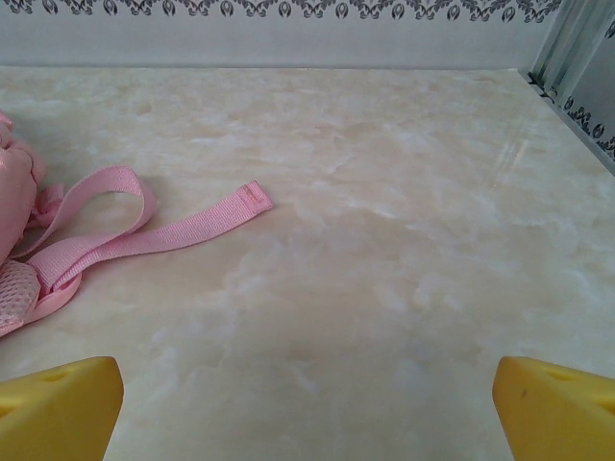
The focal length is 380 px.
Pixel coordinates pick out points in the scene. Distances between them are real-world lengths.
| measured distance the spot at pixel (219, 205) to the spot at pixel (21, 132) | 7.5in |
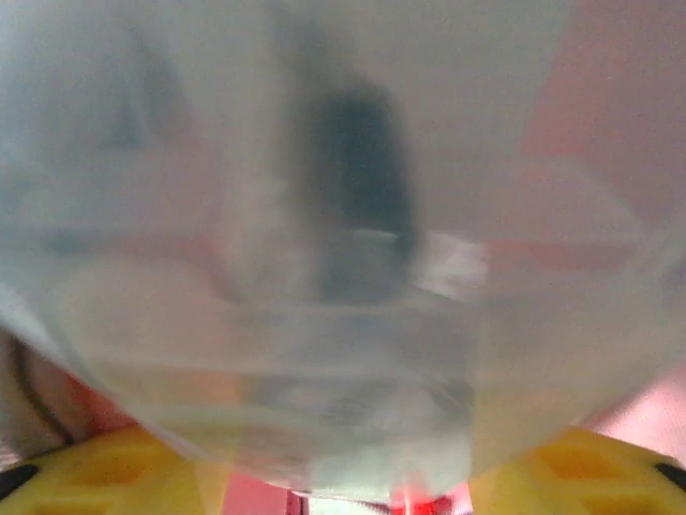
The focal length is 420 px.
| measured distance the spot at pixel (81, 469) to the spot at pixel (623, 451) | 3.4in |
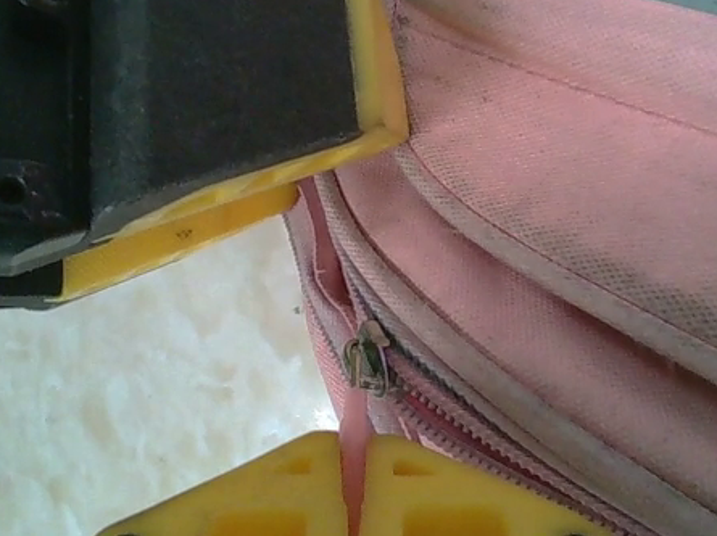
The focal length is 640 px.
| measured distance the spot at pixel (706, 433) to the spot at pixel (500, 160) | 2.2in |
